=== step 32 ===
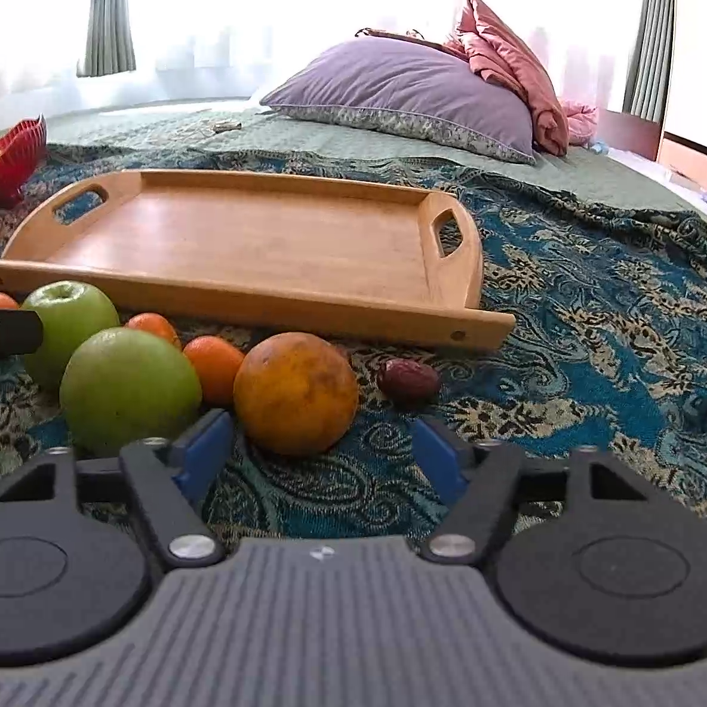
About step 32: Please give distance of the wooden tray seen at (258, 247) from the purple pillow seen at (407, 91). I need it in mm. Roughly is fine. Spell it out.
Seven hundred forty-three millimetres.

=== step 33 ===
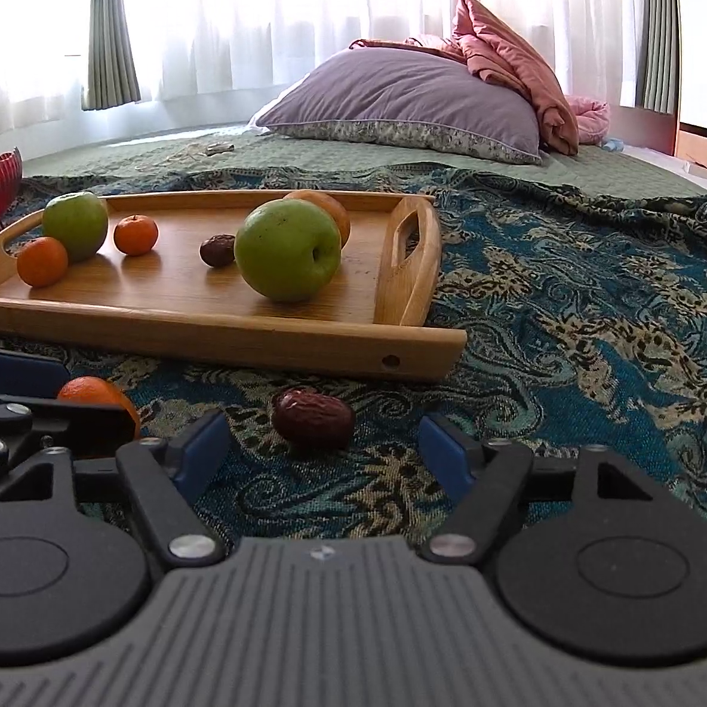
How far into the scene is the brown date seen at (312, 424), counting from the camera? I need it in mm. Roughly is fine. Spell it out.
One hundred fifty-five millimetres.

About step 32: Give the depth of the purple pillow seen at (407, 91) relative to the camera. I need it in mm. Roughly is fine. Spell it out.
Eight hundred ninety millimetres.

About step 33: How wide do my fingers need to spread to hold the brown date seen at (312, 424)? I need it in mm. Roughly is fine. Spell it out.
Thirty-one millimetres.

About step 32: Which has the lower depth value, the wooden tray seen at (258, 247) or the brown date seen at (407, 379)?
The brown date.

